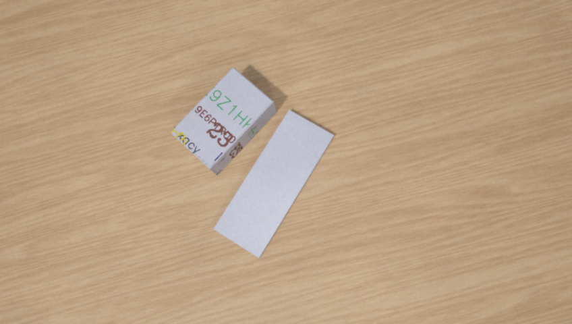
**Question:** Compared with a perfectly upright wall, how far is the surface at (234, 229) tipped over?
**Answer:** 90 deg

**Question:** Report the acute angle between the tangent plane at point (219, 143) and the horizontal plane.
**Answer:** 0 deg

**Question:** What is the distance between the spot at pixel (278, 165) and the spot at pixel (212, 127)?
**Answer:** 48 millimetres

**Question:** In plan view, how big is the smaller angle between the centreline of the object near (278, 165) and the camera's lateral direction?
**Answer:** 58 deg

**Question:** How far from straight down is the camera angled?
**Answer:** 13 deg

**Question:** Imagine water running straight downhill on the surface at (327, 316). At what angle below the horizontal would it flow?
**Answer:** 0 deg

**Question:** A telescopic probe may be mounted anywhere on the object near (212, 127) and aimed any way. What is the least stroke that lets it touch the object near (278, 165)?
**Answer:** 7 millimetres

